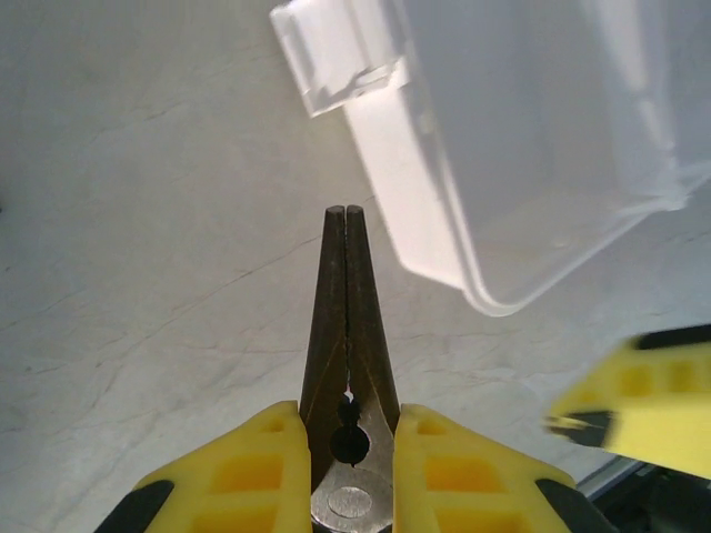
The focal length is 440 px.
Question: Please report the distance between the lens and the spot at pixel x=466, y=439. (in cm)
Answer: 7.5

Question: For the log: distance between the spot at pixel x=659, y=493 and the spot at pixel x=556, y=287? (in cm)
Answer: 24.9

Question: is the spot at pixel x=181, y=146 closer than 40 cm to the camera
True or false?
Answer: true

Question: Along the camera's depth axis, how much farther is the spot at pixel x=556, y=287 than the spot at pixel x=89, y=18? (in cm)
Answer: 14.8

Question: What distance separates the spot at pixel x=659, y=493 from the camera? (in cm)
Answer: 39.6

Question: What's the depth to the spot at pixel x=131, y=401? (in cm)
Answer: 19.7

